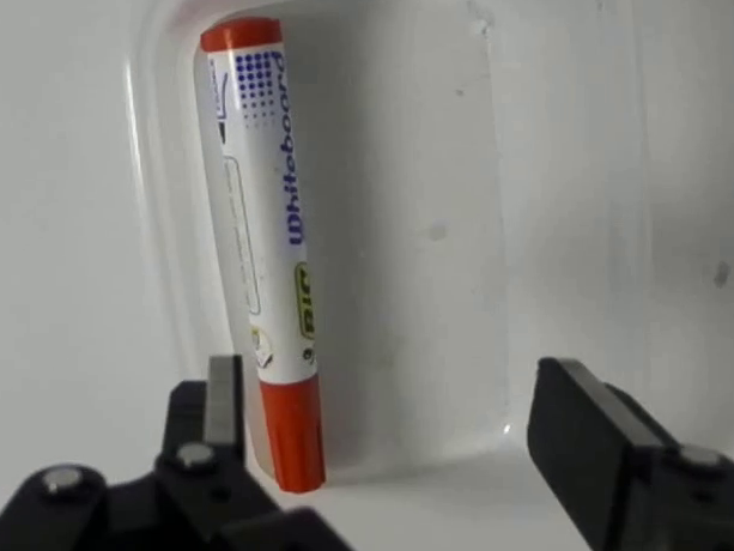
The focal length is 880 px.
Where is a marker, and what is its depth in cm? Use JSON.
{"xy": [243, 42], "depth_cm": 22.0}
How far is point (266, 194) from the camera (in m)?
0.232
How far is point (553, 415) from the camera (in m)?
0.161
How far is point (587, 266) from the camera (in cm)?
25.9
